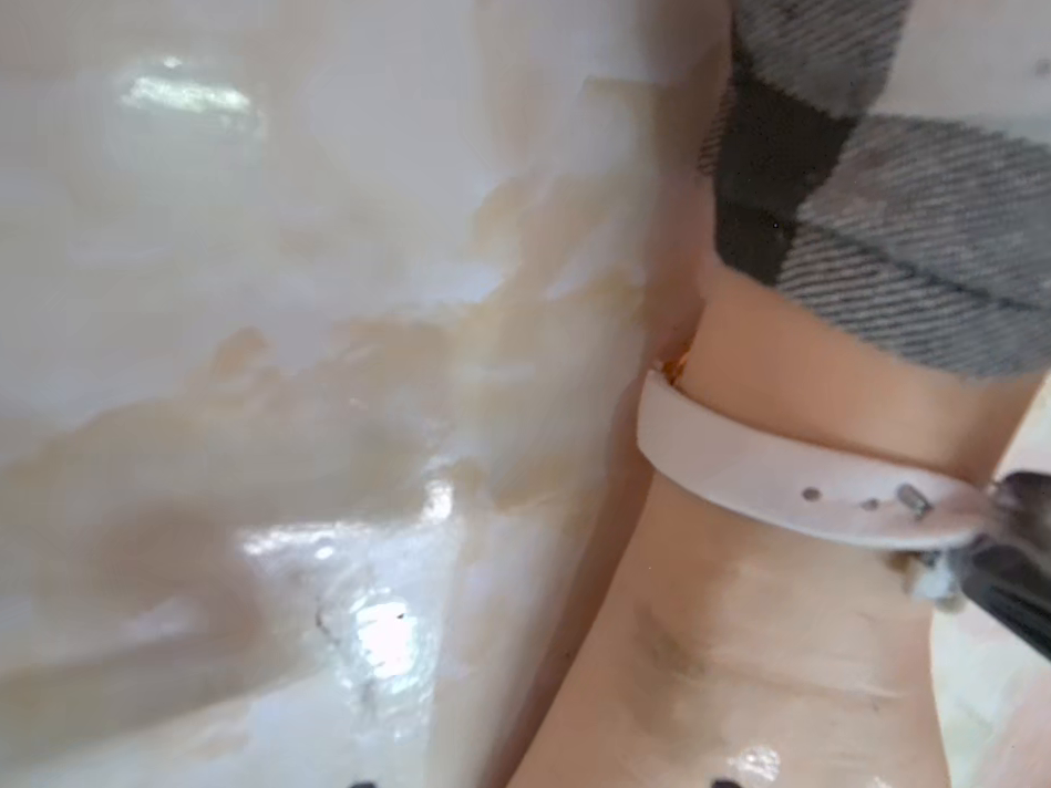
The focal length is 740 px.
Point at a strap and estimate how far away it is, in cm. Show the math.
Position in the image: (854, 499)
Endpoints: (787, 528), (817, 446)
Size in the image = √((817 - 787)² + (528 - 446)²) = 87 px
Real size ≈ 1.1 cm
Depth = focal length · real size / size in the image = 740 · 1.1 / 87 = 9.4 cm
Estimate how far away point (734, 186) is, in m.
0.10
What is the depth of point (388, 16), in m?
0.08
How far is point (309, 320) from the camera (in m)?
0.09
